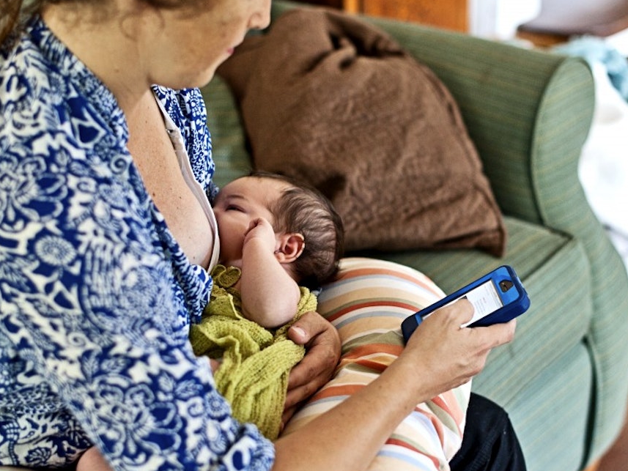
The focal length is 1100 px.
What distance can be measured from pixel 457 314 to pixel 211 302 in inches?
10.8

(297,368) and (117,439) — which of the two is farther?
(297,368)

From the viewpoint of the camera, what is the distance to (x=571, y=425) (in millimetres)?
1811

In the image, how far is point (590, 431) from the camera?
6.20ft

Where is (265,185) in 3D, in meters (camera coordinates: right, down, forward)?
(-0.06, -0.06, 1.43)

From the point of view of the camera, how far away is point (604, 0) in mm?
3596

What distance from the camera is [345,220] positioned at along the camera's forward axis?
1685 mm

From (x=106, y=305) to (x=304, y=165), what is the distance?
87 cm

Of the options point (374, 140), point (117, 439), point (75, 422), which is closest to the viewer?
point (117, 439)

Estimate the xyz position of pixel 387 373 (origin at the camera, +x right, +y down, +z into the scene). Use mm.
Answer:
(72, 136, 1081)

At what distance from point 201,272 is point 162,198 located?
104 mm

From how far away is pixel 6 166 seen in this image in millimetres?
887

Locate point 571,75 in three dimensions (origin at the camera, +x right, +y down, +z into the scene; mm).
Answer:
(427, -266, 1820)

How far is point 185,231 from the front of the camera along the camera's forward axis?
1.22 metres

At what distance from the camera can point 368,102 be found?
1795 mm

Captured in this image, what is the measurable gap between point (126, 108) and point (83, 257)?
0.65 ft

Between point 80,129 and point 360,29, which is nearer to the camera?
point 80,129

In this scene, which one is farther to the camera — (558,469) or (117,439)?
(558,469)

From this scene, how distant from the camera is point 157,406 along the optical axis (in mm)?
885

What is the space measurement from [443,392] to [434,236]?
24.0 inches

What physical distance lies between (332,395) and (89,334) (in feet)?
1.16

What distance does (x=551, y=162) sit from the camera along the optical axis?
1823 mm

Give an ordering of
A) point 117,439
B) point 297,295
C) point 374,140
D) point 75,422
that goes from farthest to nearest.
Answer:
point 374,140
point 297,295
point 75,422
point 117,439
